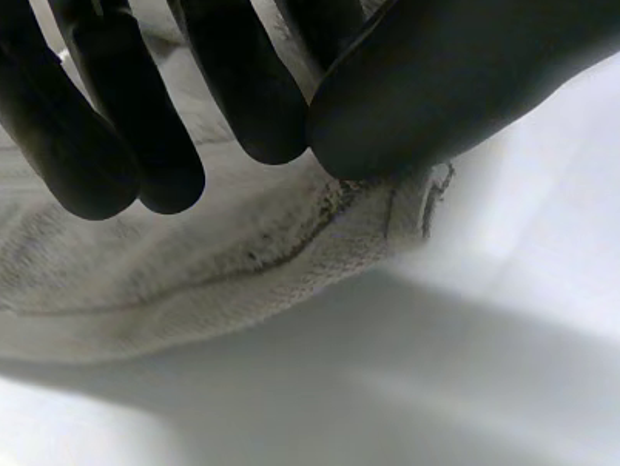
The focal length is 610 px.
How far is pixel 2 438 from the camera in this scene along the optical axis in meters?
0.185

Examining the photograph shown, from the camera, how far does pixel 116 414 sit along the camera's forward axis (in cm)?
17.1

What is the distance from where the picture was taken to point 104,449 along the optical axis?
0.164m

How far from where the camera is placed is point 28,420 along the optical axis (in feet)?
0.612

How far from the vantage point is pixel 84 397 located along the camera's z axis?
0.600 ft

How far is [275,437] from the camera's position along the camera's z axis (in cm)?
14.3
